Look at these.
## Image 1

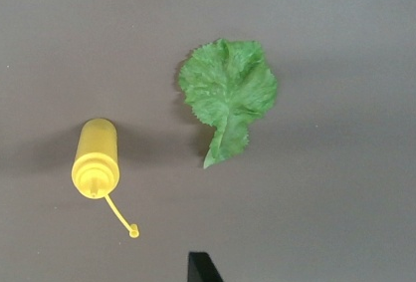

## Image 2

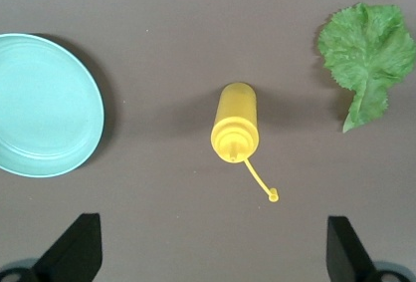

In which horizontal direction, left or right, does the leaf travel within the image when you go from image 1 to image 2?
right

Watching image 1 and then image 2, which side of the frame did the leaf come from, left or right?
left

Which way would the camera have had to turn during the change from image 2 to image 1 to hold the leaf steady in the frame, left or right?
left

